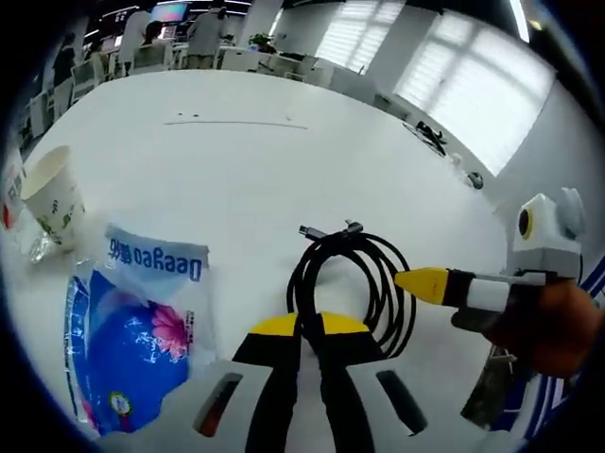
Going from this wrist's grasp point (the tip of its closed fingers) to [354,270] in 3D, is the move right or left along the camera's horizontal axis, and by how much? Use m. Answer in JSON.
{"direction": "right", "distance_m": 0.049}

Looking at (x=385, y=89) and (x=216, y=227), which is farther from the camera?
(x=385, y=89)

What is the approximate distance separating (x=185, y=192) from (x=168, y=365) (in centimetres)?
16.8

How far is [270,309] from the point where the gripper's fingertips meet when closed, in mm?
39

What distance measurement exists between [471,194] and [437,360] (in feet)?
3.141

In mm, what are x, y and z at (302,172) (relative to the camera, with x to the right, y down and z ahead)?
(-9, -75, 280)

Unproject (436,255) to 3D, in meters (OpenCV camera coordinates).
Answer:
(0.208, 0.050, 0.279)

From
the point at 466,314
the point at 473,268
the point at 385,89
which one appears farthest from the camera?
the point at 385,89

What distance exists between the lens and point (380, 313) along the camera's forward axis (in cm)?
16.3

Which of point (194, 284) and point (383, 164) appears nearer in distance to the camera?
point (194, 284)

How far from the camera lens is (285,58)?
236.0 cm

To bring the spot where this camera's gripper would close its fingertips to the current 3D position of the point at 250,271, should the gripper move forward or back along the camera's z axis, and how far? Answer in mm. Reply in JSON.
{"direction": "forward", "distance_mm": 36}

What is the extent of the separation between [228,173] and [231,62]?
3.039m

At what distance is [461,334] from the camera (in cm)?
19.1

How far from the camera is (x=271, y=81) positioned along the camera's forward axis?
63.5 centimetres

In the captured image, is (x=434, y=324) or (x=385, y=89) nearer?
(x=434, y=324)

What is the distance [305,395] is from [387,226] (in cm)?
23.7

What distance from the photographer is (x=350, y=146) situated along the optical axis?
1.363 feet

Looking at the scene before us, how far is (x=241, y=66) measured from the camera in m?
2.164

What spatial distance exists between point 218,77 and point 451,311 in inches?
34.07

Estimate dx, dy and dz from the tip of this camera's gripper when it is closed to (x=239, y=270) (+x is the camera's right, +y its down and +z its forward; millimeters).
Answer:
(-55, -12, 33)

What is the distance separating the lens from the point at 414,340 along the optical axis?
16.7 cm

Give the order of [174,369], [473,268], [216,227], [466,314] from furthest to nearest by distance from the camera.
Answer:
[473,268] → [216,227] → [466,314] → [174,369]

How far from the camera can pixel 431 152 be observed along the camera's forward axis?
911 mm

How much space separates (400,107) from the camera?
1950mm

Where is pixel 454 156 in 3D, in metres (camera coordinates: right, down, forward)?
(1.147, -0.543, 1.210)

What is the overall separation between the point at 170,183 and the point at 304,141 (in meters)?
0.248
